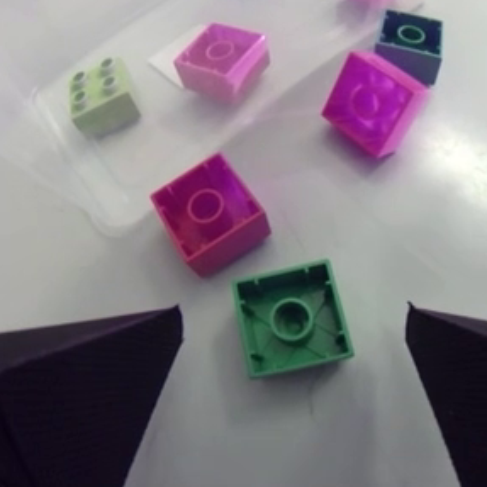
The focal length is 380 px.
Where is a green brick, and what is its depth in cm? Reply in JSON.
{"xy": [296, 338], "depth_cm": 10.7}
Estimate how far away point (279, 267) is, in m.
0.14
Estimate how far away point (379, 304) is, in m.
0.13
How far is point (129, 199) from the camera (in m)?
0.16
